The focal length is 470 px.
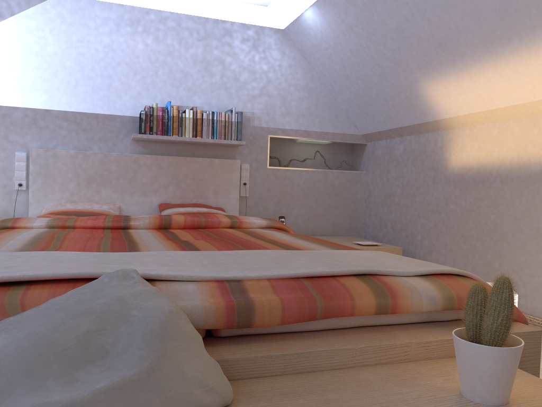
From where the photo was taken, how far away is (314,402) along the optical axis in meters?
0.97

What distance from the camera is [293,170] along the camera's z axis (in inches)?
172

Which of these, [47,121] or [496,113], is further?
[47,121]

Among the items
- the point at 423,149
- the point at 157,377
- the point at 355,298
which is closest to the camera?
the point at 157,377

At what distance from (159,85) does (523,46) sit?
2.69 metres

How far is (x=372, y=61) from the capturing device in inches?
143

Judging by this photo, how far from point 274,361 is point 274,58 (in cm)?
358

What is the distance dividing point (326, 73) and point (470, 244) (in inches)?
77.8

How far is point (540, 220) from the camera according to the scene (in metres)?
2.75

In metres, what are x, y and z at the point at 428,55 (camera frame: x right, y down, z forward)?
(1.05, -0.98, 3.11)

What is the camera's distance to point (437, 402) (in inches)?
39.2

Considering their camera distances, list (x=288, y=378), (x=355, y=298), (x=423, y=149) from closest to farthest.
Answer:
(x=288, y=378) → (x=355, y=298) → (x=423, y=149)

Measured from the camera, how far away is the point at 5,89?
356 centimetres

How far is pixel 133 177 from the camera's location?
3791 millimetres

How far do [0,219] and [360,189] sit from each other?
3.13 m

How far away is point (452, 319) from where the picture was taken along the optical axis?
4.74 feet

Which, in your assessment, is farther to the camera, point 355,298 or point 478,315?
point 355,298

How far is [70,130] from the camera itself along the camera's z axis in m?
3.72

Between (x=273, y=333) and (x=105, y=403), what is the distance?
1.93 feet

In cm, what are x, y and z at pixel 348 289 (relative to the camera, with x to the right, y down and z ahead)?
(22, 24, 131)

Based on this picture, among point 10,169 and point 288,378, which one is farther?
point 10,169

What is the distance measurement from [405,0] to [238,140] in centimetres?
169

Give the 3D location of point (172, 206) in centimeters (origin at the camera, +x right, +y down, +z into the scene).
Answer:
(-80, 3, 380)
